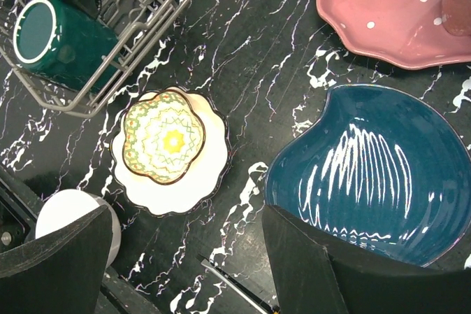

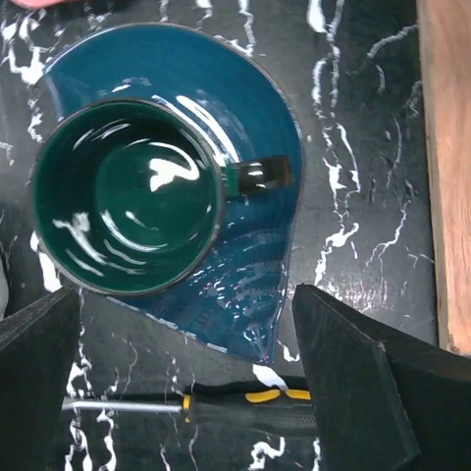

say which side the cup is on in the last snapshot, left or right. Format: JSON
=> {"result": "left"}
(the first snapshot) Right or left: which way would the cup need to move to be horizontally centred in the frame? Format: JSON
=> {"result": "right"}
